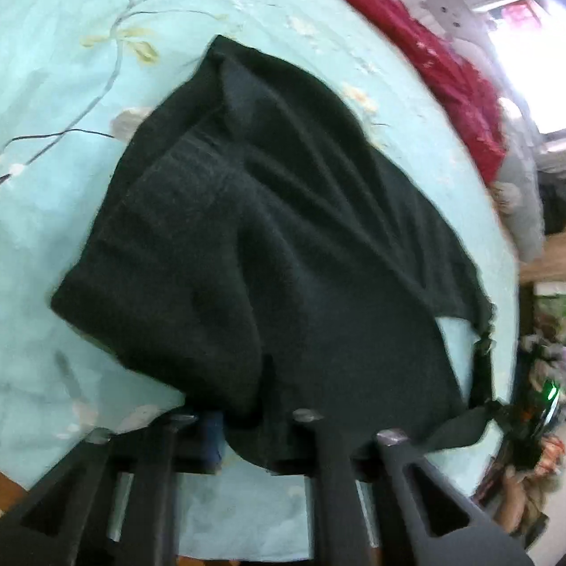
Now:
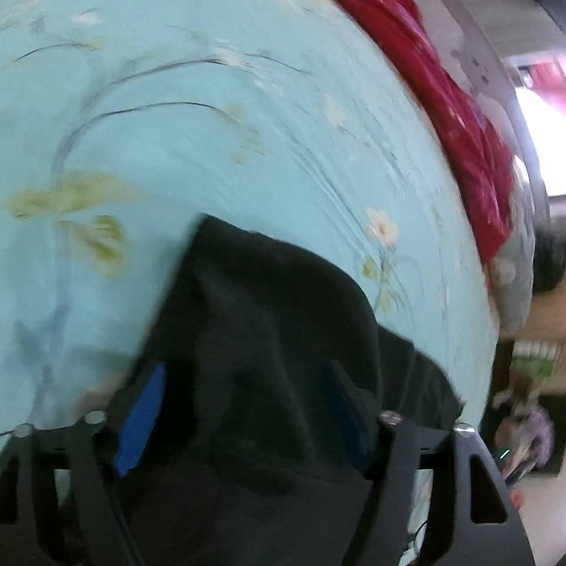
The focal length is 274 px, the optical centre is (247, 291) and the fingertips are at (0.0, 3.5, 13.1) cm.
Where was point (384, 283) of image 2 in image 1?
[371, 132]
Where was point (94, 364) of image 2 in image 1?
[133, 97]
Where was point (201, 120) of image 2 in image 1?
[200, 18]
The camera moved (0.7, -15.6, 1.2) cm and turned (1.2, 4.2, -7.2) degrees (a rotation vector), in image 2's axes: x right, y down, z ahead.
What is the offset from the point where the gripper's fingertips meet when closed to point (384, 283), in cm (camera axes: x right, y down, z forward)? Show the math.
Same point in image 1: (371, 132)
Lens distortion: too large to triangulate
Depth ≈ 25.3 cm
Right of the camera ≈ 13.9 cm
Down from the camera ≈ -0.8 cm
Offset = (right, down, depth) - fingertips = (13.9, -0.8, 25.3) - (0.0, 3.5, 13.1) = (13.9, -4.3, 12.2) cm
Between the fingers? no
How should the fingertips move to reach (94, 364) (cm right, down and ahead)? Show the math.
Same point in image 1: (133, 97)
Lens distortion: too large to triangulate
Depth ≈ 11.2 cm
Right of the camera ≈ -7.2 cm
Down from the camera ≈ 3.4 cm
Offset = (right, down, depth) - fingertips = (-7.2, 3.4, 11.2) - (0.0, 3.5, 13.1) = (-7.2, -0.1, -1.9) cm
Between the fingers? no
